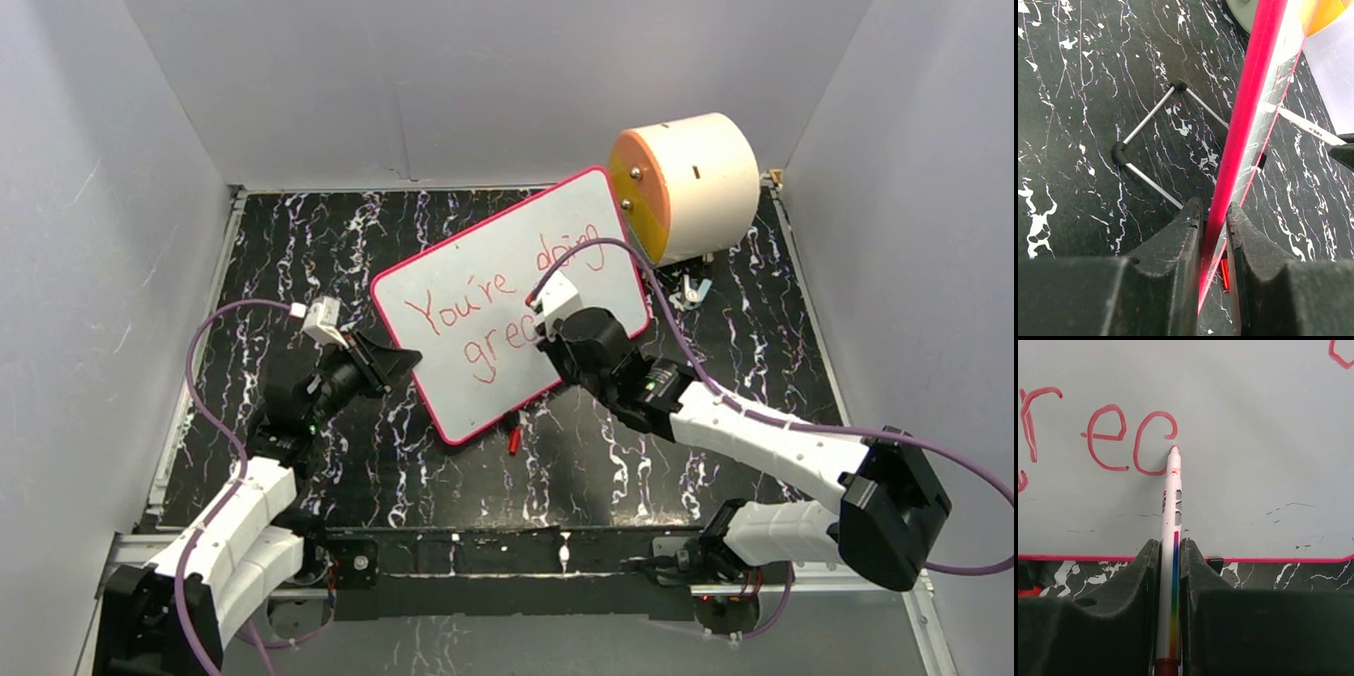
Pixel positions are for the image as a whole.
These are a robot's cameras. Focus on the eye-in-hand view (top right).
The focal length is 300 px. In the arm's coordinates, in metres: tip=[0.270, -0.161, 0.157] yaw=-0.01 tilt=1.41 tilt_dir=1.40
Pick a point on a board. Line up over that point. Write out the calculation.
Board: pixel (1248, 112)
Going straight down, the gripper lands at: (1084, 251)
Gap right in the picture: about -0.044 m (measured in the arm's xy plane; from this camera angle, the point appears right of the landing spot)
Gap up in the picture: about 0.002 m
Picture right, in the arm's axes = (cos(yaw), sin(yaw)) = (cos(-0.01), sin(-0.01)) = (1.000, -0.010)
Picture up, in the arm's axes = (-sin(yaw), cos(yaw)) = (0.010, 1.000)
Move = gap right * picture right + gap up * picture up = -0.044 * (1.000, -0.010) + 0.002 * (0.010, 1.000) = (-0.044, 0.002) m
New position = tip + move = (0.270, -0.161) + (-0.044, 0.002) = (0.226, -0.159) m
Length of the move = sqrt((-0.044)^2 + 0.002^2) = 0.044 m
Already lined up (within 0.02 m)? 0.044 >= 0.02, so no
